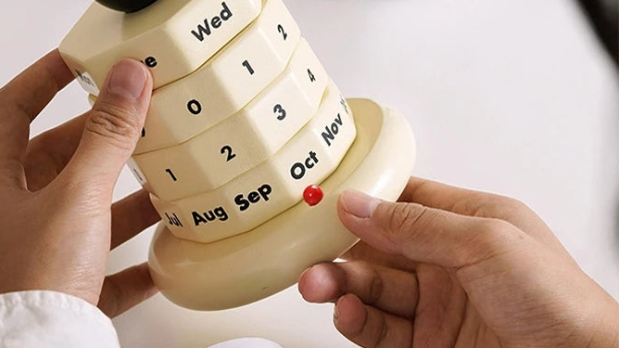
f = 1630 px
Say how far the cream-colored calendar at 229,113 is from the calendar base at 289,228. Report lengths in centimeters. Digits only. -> 4.9
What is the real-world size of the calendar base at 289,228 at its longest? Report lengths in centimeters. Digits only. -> 10.2
